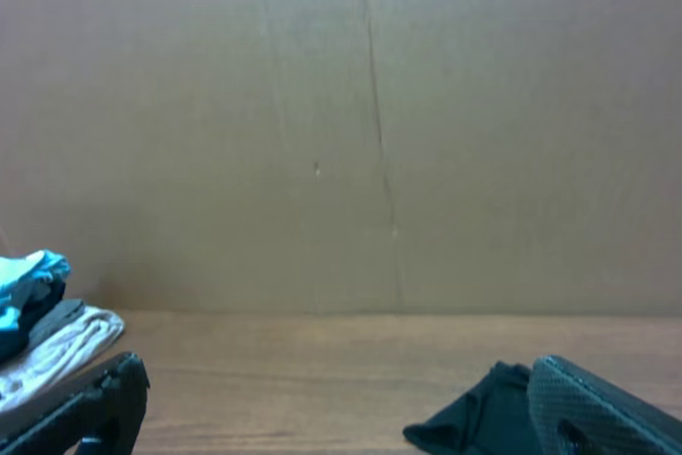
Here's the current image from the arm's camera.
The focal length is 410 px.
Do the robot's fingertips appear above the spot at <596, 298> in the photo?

no

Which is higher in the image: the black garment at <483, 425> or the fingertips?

the fingertips

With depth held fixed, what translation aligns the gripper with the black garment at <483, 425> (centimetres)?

14.5 to the right, then 28.1 down

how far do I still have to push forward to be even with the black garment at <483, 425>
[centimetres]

21.8

